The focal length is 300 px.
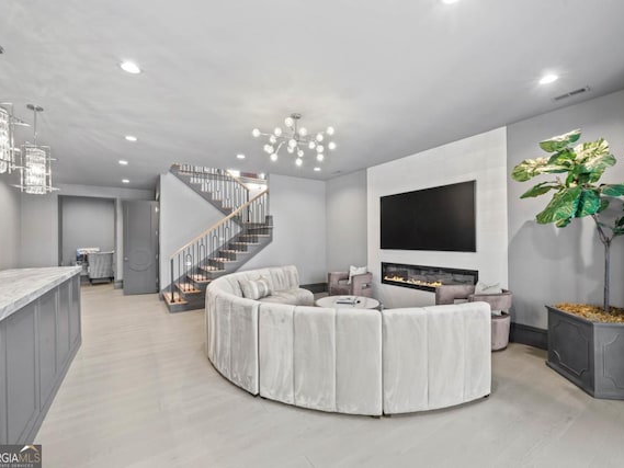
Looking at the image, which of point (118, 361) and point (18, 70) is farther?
point (118, 361)

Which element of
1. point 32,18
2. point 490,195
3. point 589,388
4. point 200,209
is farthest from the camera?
point 200,209

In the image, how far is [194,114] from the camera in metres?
3.80

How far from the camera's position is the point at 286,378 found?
261cm

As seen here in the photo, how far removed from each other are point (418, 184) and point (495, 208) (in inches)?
61.7

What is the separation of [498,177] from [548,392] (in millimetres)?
2838

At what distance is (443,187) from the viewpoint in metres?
5.05

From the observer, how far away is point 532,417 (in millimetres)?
2365

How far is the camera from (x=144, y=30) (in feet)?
7.38

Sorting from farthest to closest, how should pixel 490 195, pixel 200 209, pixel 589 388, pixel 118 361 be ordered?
pixel 200 209 > pixel 490 195 > pixel 118 361 > pixel 589 388

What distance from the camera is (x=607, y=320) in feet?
9.03

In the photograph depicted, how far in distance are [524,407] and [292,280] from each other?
14.2ft

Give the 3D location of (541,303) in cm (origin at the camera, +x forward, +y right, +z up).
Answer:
(377, 301, -90)

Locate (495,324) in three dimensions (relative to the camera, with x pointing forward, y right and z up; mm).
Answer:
(3679, 2334, -1155)

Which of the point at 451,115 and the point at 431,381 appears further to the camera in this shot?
the point at 451,115

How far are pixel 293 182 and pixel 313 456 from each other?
641cm

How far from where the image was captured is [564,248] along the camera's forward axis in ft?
11.6

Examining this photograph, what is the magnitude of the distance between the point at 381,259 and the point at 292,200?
2.80 meters

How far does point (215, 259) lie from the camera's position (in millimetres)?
7576

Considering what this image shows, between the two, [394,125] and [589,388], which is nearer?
[589,388]

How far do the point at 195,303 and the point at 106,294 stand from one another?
3.47m

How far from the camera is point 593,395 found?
8.74 ft

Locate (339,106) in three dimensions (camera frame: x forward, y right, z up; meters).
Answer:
(3.54, 0.34, 1.53)
